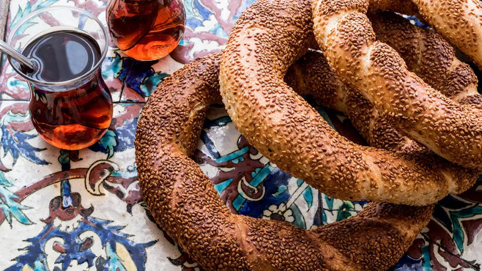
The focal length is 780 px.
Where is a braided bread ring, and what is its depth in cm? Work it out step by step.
Pixel: (241, 232)
Edge pixels: (137, 136), (385, 268)
Size in pixels = sqrt((385 - 137)**2 + (268 - 136)**2) = 281 px
Physical size ~ 16.8 cm
Depth = focal length * physical size / size in pixels = 780 * 16.8 / 281 = 46.6 cm
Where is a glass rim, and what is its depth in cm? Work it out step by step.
Pixel: (76, 78)
Edge pixels: (11, 45), (108, 43)
Size in pixels = sqrt((108 - 11)**2 + (45 - 43)**2) = 97 px
Physical size ~ 5.7 cm
Depth = focal length * physical size / size in pixels = 780 * 5.7 / 97 = 45.8 cm
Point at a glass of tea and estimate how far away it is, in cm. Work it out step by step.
Pixel: (64, 74)
Edge pixels: (51, 6), (80, 148)
Size in pixels = sqrt((80 - 51)**2 + (148 - 6)**2) = 145 px
Physical size ~ 8.7 cm
Depth = focal length * physical size / size in pixels = 780 * 8.7 / 145 = 46.8 cm
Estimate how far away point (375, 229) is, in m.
0.470
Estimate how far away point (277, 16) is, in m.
0.491
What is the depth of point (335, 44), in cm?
46.2
